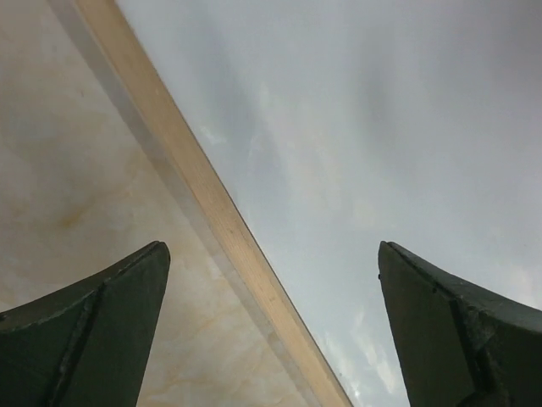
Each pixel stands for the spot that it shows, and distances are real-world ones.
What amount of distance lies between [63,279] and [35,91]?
0.340 ft

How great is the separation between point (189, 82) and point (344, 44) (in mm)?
99

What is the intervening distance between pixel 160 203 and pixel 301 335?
0.14 meters

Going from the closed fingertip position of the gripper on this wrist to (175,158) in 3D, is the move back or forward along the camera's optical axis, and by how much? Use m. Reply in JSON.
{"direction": "forward", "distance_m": 0.063}

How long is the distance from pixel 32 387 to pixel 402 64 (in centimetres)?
25.3

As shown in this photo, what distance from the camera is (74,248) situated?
0.21 m

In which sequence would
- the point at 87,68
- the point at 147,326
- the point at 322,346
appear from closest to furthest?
the point at 147,326 < the point at 87,68 < the point at 322,346

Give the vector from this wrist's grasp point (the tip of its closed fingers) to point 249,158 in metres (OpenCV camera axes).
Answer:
(-0.014, -0.047, 0.076)

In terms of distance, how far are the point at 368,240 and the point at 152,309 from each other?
0.18m

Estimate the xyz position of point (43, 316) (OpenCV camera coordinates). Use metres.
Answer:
(-0.047, 0.023, 0.074)

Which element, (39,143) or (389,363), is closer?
(39,143)

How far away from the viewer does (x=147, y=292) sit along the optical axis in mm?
124

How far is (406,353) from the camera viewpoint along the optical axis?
11.8cm

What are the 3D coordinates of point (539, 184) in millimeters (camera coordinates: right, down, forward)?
(230, -16, 309)

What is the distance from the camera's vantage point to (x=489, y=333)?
0.07 metres

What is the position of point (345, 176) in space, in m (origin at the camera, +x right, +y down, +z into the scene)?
(0.050, -0.018, 0.249)

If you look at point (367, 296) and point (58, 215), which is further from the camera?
point (367, 296)

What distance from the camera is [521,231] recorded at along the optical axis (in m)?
0.32

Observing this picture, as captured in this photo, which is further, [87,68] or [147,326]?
[87,68]

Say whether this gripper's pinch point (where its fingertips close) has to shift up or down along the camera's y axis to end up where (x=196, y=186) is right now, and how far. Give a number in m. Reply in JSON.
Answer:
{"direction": "up", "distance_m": 0.030}

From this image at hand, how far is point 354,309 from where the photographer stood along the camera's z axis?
280 millimetres

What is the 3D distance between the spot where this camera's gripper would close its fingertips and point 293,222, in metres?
0.10

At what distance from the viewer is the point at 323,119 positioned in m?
0.23

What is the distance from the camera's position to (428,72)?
0.818 ft

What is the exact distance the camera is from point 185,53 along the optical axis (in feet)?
0.66

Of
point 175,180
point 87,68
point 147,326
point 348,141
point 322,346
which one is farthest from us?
point 322,346

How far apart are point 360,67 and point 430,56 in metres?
0.06
